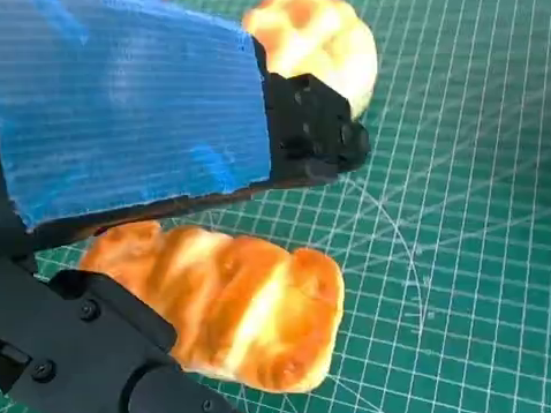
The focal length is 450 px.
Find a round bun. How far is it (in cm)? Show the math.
Position in the image: (322, 57)
Endpoints: (256, 7), (377, 75)
Span in pixels = √((377 - 256)² + (75 - 7)²) = 139 px
True span ≈ 7.1 cm
Depth = focal length × true span / span in pixels = 450 × 7.1 / 139 = 23.0 cm
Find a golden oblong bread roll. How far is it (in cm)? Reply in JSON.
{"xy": [221, 302], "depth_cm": 16.8}
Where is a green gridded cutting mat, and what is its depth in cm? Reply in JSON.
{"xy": [481, 391], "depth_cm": 17.9}
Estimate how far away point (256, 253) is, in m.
0.18
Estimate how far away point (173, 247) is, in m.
0.18
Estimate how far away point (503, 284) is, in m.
0.20
